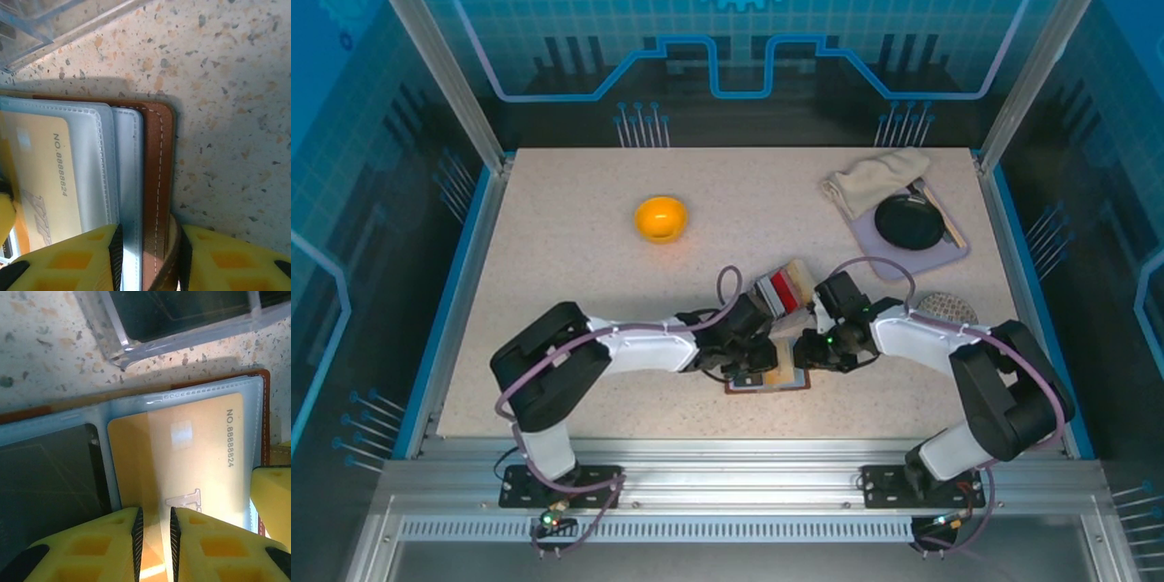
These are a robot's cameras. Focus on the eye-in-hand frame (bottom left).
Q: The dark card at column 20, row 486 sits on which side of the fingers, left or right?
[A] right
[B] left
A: [B] left
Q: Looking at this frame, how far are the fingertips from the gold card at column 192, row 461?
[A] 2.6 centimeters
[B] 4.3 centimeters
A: [A] 2.6 centimeters
